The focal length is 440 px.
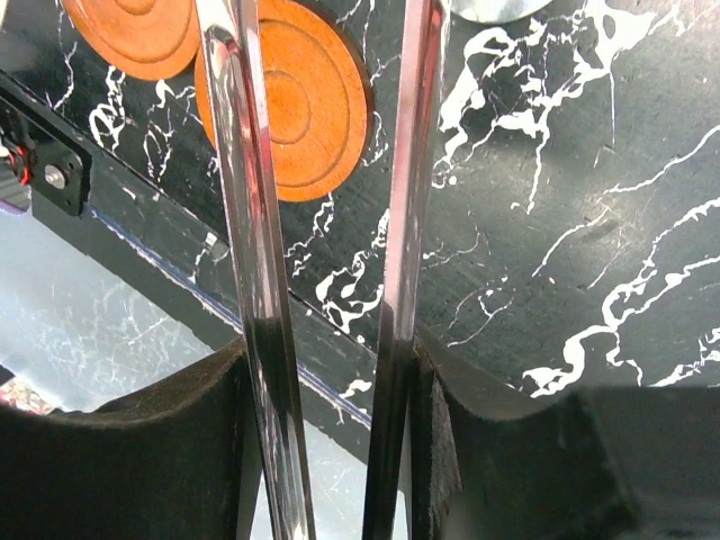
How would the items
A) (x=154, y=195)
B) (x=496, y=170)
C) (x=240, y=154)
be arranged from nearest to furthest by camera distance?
(x=240, y=154)
(x=496, y=170)
(x=154, y=195)

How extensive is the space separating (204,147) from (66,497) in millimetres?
282

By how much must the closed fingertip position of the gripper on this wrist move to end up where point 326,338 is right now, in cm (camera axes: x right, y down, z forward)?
(-1.8, 3.3, 19.7)

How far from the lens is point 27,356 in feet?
1.960

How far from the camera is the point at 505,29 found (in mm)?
195

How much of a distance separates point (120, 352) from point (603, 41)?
51.2cm

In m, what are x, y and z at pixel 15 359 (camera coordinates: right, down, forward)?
(-0.492, 0.121, 0.623)

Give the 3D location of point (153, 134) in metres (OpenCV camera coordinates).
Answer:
(-0.143, -0.097, 0.304)

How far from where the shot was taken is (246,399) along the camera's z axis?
0.327 ft

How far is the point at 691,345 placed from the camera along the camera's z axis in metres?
0.237

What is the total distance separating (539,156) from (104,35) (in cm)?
26.2

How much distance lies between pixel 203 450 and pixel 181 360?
0.409 meters

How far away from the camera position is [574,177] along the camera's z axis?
0.709 ft

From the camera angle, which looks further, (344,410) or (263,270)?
(344,410)

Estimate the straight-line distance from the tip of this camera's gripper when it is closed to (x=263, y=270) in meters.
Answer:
0.054

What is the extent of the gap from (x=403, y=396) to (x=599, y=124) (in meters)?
0.169

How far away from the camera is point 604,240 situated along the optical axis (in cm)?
22.6

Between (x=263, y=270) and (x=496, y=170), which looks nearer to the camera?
(x=263, y=270)

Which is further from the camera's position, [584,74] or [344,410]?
[344,410]

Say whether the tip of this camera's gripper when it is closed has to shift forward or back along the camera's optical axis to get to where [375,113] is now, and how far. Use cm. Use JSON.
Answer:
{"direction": "forward", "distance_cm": 8.9}

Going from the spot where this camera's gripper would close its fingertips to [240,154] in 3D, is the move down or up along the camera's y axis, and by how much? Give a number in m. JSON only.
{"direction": "up", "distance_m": 0.042}

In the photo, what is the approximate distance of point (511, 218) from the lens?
0.785 feet

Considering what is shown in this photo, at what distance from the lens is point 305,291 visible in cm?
32.6

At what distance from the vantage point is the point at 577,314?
9.97 inches

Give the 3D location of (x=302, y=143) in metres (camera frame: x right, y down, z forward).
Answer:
(-0.034, -0.075, 0.255)

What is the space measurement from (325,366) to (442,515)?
293 mm

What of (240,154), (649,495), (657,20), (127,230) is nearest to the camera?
(649,495)
